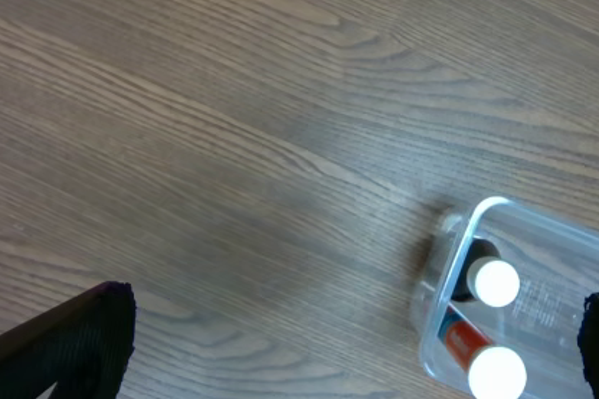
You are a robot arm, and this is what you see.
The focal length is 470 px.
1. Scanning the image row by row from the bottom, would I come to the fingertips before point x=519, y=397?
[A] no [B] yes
[A] no
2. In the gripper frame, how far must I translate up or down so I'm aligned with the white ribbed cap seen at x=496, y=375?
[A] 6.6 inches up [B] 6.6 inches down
[B] 6.6 inches down
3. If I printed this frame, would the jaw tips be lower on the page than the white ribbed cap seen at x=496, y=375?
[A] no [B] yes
[A] no
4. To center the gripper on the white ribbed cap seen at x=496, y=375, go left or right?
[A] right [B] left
[A] right
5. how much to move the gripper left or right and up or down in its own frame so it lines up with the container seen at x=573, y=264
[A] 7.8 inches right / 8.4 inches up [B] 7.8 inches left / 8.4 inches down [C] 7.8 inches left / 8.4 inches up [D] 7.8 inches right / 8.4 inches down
[D] 7.8 inches right / 8.4 inches down
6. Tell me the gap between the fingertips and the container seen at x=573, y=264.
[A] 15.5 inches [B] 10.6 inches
[A] 15.5 inches
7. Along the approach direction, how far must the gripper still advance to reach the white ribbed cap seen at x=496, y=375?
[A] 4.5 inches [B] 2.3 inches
[A] 4.5 inches
